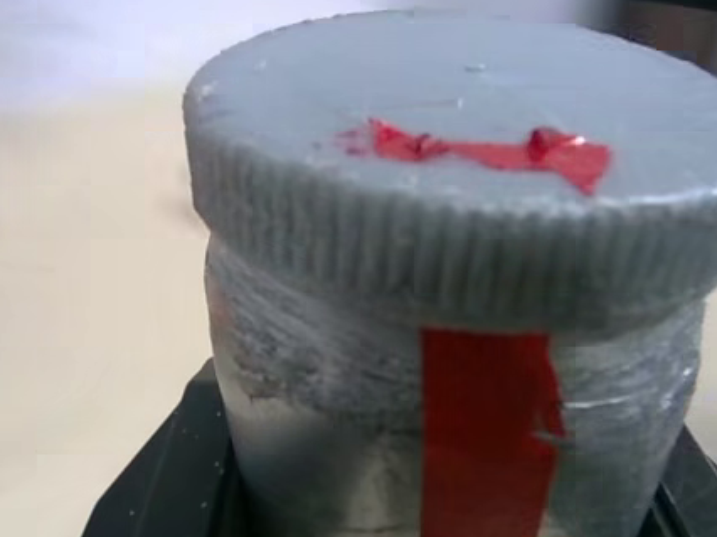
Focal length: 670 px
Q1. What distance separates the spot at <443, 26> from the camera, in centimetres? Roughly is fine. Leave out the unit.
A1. 7

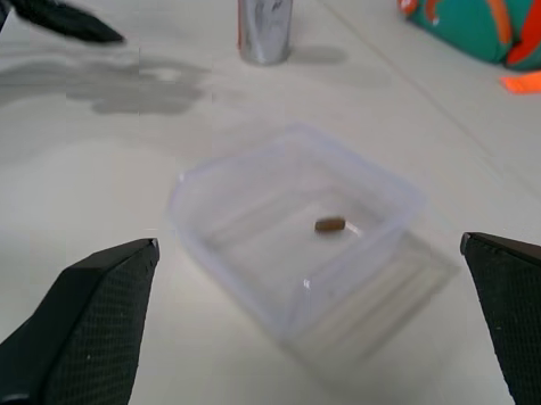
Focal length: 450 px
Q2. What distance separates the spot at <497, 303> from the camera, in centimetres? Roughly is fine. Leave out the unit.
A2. 9

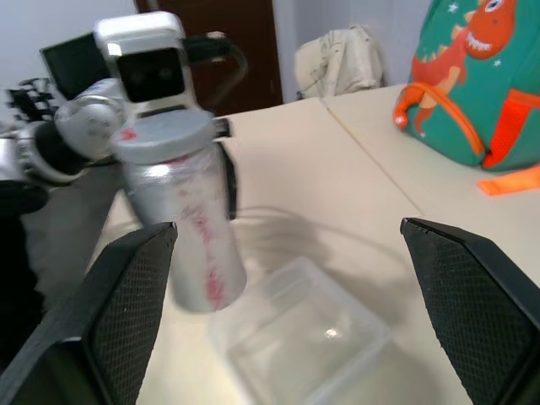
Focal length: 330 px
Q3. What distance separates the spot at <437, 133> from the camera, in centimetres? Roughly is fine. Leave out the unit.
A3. 48

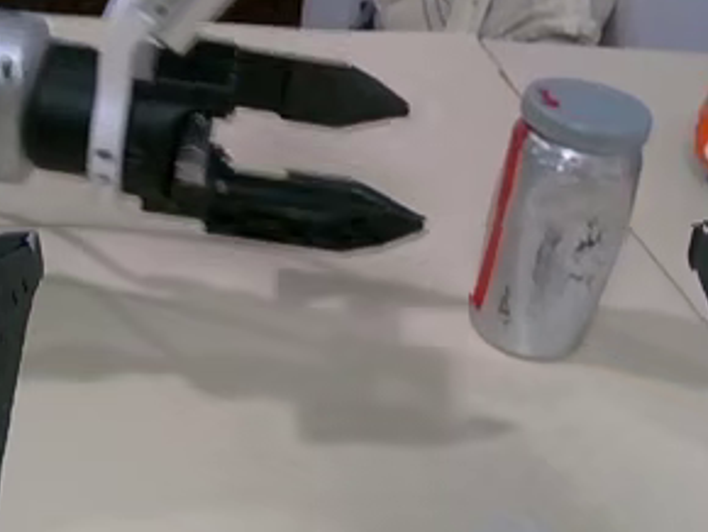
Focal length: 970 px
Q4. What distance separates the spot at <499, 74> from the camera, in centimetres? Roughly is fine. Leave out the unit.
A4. 69

